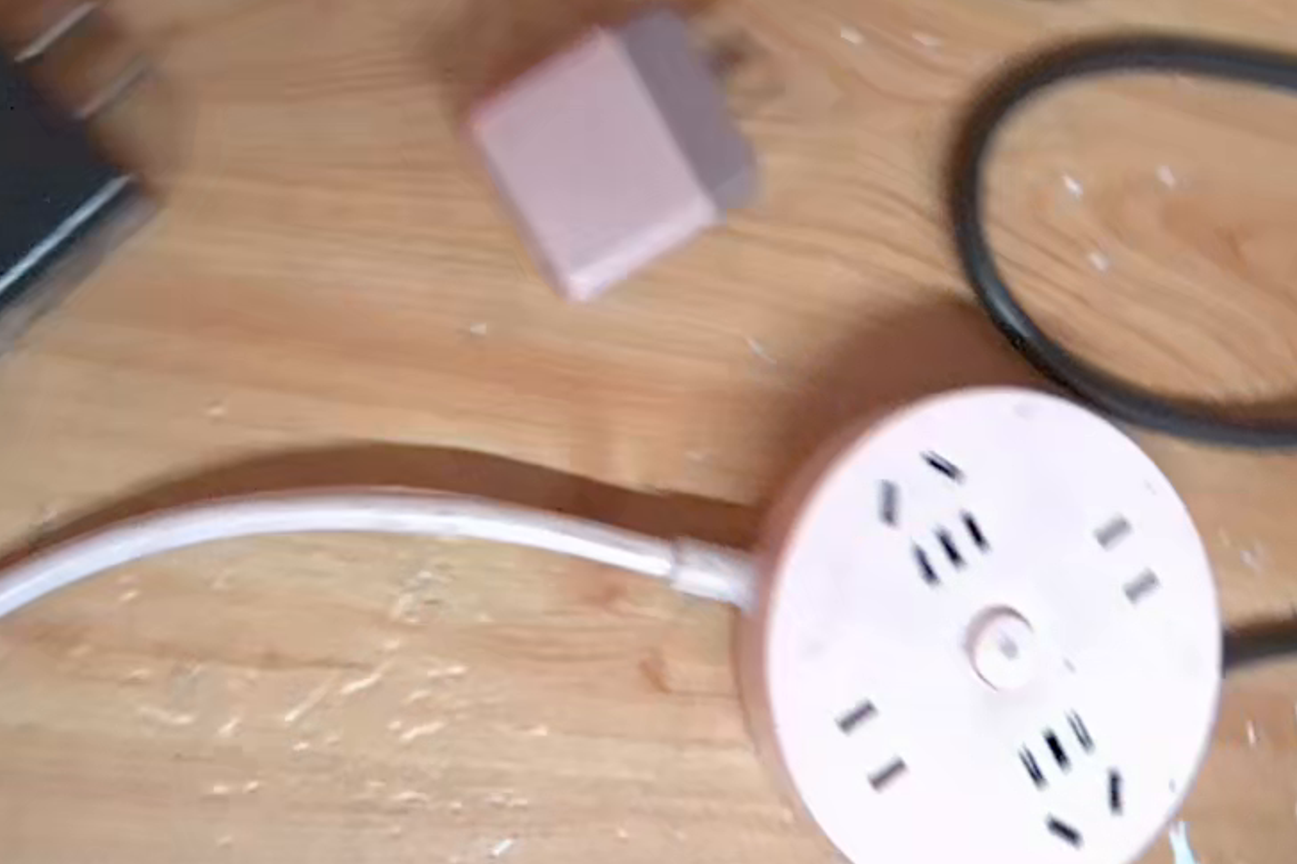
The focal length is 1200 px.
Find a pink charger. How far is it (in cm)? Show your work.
Location: (617, 150)
Edges: (513, 213), (721, 86)
Apparent span = sqrt((721 - 513)^2 + (213 - 86)^2) = 244 px
Physical span ≈ 4.6 cm
Depth = focal length * physical span / apparent span = 1200 * 4.6 / 244 = 22.6 cm
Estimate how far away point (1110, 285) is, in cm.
28.9
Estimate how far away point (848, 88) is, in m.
0.270
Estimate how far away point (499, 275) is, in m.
0.247
